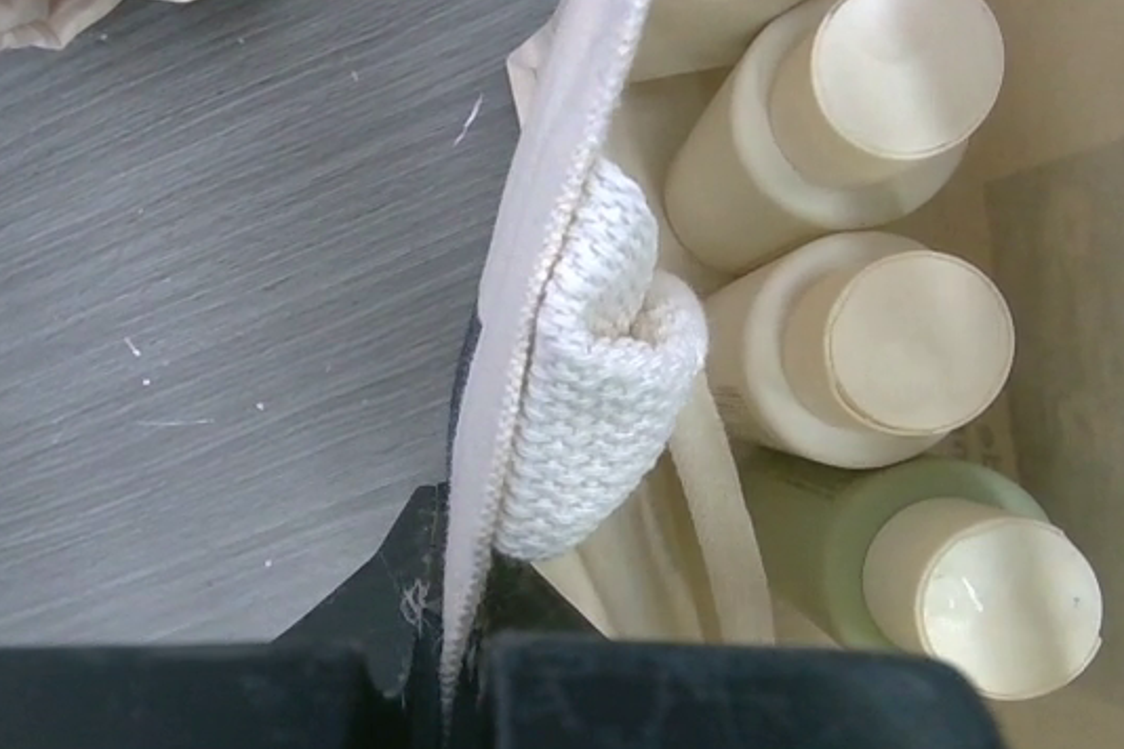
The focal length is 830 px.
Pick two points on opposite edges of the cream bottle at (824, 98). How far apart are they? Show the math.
Real size ≈ 6.4 cm
Endpoints: (794, 9), (869, 226)
Apparent size = sqrt((869 - 794)^2 + (226 - 9)^2) = 230 px
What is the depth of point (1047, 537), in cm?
20.2
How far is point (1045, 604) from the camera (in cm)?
20.1
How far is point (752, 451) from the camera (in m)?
0.312
